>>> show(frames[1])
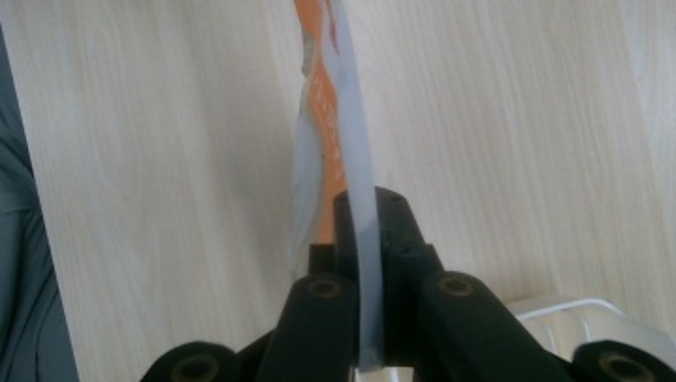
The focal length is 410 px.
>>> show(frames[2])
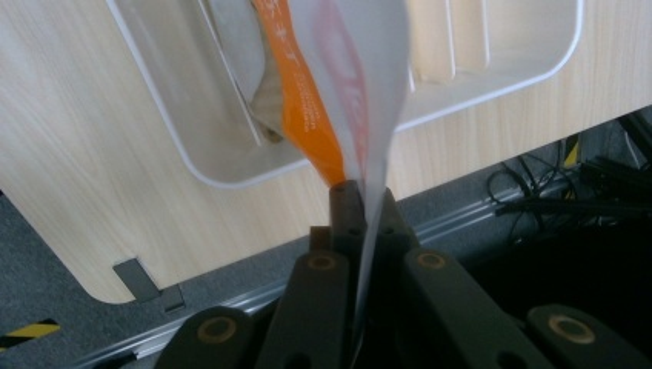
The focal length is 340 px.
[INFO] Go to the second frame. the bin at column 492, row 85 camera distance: 0.20 m
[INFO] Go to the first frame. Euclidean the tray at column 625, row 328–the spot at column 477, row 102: 0.19 m
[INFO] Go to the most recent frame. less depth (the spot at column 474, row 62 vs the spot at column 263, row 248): the spot at column 474, row 62
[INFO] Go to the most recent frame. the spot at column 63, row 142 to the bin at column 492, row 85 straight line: 0.29 m
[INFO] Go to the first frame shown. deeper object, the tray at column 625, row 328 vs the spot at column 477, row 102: the spot at column 477, row 102
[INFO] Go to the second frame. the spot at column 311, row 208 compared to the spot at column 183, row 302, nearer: the spot at column 311, row 208
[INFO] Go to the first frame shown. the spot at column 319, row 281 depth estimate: 0.08 m
